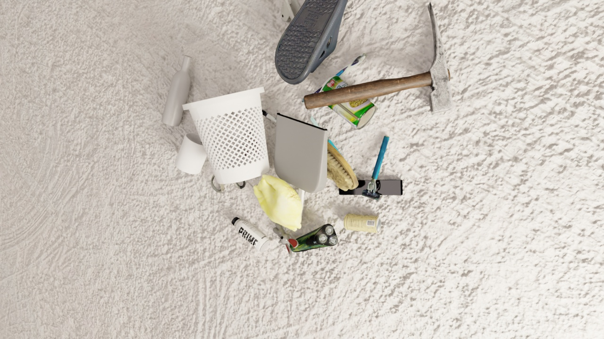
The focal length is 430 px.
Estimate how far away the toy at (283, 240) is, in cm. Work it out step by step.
Opposite edges: (275, 224), (293, 252)
Physical size ~ 8.3 cm
Size in the image = sqrt((293 - 275)**2 + (252 - 224)**2) = 33 px
Distance = focal length * physical size / size in the image = 430 * 8.3 / 33 = 108.2 cm
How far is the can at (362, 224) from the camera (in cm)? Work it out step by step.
Opposite edges: (343, 221), (380, 225)
Physical size ~ 8.6 cm
Size in the image = sqrt((380 - 343)**2 + (225 - 221)**2) = 37 px
Distance = focal length * physical size / size in the image = 430 * 8.6 / 37 = 99.9 cm
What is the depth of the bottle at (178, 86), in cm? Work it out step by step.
Opposite edges: (188, 55), (170, 126)
Physical size ~ 20.3 cm
Size in the image = sqrt((188 - 170)**2 + (126 - 55)**2) = 73 px
Distance = focal length * physical size / size in the image = 430 * 20.3 / 73 = 119.6 cm
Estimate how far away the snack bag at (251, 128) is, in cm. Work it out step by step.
Opposite edges: (252, 107), (253, 155)
Physical size ~ 12.7 cm
Size in the image = sqrt((253 - 252)**2 + (155 - 107)**2) = 48 px
Distance = focal length * physical size / size in the image = 430 * 12.7 / 48 = 113.8 cm
